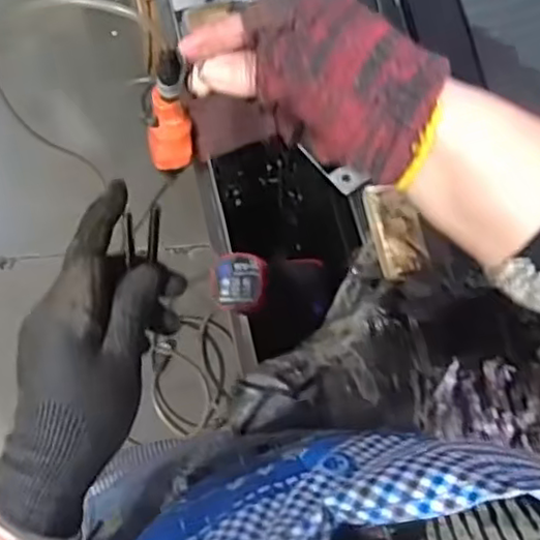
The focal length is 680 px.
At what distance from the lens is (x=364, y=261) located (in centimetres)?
58.3

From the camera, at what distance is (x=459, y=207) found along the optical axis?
36.8cm

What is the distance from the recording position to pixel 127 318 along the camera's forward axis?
1.160 ft

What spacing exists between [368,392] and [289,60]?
0.27 meters

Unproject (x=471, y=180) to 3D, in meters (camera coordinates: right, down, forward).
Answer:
(0.097, -0.046, 0.352)

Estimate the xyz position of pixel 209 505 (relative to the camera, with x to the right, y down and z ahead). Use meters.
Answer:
(-0.030, 0.107, 0.327)

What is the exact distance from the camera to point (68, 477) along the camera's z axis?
1.089ft

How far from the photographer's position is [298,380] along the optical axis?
1.667 feet

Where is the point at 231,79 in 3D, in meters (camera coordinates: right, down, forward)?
(-0.022, -0.103, 0.357)

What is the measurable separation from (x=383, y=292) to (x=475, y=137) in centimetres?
22.0

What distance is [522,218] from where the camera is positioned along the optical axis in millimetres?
355

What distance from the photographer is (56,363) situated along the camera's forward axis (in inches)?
12.93

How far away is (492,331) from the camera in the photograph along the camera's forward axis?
52.0 centimetres

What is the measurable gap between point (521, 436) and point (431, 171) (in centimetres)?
25.8

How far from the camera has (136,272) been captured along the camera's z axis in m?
0.36

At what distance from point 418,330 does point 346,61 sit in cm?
25.1
